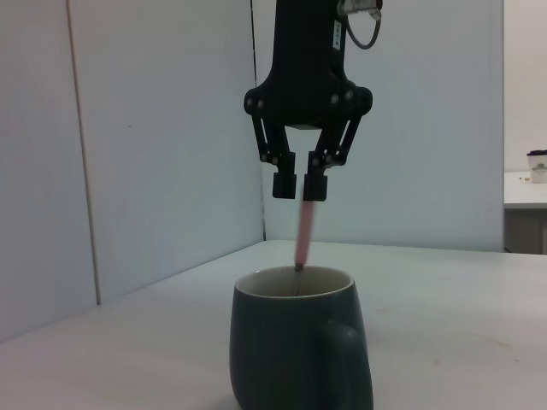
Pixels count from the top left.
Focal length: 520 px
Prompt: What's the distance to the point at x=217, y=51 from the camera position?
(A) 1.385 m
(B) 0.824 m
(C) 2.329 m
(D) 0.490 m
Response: B

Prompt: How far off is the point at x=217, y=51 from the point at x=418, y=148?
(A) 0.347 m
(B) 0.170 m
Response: A

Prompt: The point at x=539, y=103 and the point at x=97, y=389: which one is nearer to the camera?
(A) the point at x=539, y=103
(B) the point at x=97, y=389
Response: B

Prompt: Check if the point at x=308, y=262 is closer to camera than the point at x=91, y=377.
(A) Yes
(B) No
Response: B

